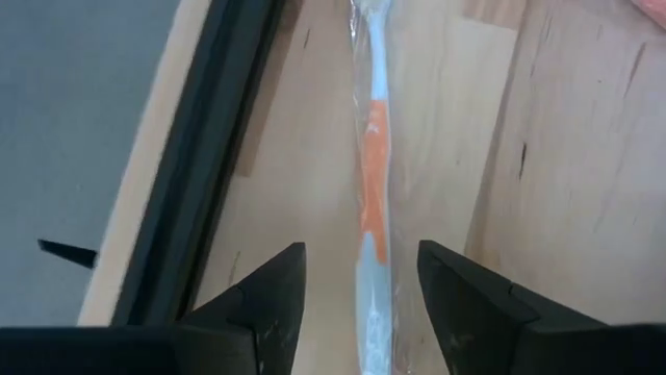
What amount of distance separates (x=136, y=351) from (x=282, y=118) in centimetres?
10.7

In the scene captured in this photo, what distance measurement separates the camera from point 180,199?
0.118 meters

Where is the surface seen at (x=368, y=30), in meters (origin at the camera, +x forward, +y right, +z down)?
(0.131, 0.013, -0.062)

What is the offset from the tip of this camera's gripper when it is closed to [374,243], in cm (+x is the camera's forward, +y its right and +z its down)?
(1.6, 0.4, 0.0)

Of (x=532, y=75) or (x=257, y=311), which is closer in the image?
(x=257, y=311)

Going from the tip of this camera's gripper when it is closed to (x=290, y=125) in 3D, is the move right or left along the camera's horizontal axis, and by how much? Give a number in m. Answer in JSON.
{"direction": "left", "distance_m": 0.027}

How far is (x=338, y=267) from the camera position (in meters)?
0.126

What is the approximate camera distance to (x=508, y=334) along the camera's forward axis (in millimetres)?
61

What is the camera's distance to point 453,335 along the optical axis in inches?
3.23

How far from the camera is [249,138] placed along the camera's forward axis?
132mm

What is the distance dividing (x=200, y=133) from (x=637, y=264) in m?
0.161

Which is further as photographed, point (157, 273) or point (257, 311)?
point (157, 273)

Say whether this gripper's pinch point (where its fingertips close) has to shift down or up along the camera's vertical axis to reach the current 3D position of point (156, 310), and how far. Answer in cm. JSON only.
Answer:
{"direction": "down", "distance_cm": 2.3}

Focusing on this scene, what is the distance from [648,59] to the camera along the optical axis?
12.3 cm

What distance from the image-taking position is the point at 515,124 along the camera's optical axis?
125 mm

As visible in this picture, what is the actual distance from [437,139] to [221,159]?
8.2 centimetres

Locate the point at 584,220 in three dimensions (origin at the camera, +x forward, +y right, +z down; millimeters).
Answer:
(120, 90, 11)

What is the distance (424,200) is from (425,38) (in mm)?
63

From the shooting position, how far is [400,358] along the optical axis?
12.2 centimetres

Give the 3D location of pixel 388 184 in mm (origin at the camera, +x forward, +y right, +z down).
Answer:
(126, 20, -2)

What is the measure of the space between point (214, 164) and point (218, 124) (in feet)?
0.047

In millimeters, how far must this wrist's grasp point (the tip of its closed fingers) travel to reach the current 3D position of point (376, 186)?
27

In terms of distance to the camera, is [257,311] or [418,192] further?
[418,192]

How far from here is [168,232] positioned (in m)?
0.117
